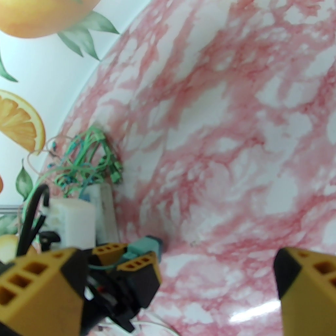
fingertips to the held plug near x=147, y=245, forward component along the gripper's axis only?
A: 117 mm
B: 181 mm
A
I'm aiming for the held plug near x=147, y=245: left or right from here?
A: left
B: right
A
